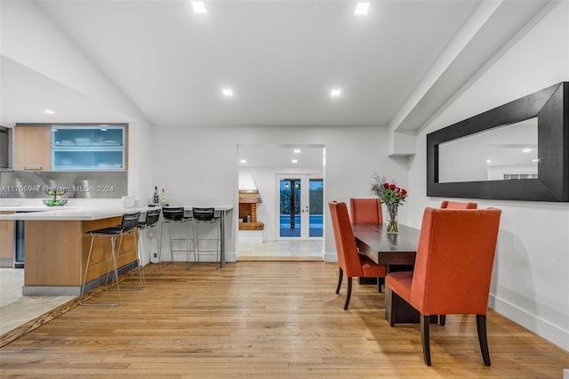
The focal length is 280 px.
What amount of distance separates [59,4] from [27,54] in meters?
0.57

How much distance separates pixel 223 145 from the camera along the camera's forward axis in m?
5.05

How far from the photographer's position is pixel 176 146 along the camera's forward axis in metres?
5.05

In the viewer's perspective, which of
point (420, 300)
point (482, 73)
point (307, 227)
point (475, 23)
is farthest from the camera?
point (307, 227)

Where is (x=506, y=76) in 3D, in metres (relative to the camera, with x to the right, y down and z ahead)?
(2.13, -1.08, 2.69)

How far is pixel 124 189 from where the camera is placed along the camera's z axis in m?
4.74

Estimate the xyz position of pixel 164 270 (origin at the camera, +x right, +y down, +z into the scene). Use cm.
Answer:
(-189, 127, 444)

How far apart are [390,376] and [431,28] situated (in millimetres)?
3057

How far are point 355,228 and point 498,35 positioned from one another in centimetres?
239

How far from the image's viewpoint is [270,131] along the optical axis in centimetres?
506

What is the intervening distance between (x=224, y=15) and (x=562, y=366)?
3.94m

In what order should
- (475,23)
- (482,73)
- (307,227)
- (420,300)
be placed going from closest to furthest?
(420,300), (475,23), (482,73), (307,227)

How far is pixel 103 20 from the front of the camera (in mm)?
2803

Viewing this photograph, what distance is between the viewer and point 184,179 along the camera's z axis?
5.05 metres

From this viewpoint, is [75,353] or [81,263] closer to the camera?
[75,353]

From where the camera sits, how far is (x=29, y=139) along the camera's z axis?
181 inches

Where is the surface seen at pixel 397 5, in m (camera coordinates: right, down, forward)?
(1.04, -1.69, 2.58)

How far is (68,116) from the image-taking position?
4230 millimetres

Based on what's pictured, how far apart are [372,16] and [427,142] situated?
7.66ft

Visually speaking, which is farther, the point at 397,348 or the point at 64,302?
the point at 64,302

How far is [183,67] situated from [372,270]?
3.21 m

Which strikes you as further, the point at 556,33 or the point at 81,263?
the point at 81,263

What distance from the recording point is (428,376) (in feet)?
6.08
